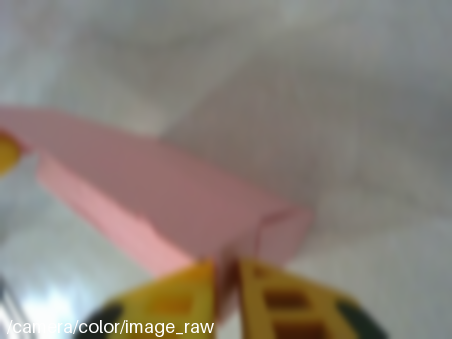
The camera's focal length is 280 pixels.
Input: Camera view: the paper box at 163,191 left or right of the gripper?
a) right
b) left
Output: b)
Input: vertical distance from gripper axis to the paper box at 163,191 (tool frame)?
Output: 1.4 cm up
